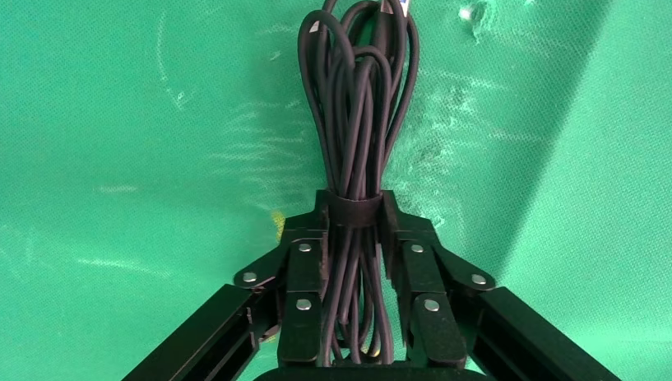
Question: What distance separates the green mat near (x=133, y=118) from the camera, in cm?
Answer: About 17 cm

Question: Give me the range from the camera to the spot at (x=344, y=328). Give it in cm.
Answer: About 16 cm

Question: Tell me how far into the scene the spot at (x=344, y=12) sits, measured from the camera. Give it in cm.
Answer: About 15 cm

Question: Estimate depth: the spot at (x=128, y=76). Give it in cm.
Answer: About 16 cm

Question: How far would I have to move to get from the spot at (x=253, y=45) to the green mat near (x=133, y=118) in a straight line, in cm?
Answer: About 7 cm

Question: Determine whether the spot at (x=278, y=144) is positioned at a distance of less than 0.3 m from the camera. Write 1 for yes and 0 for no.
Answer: 1

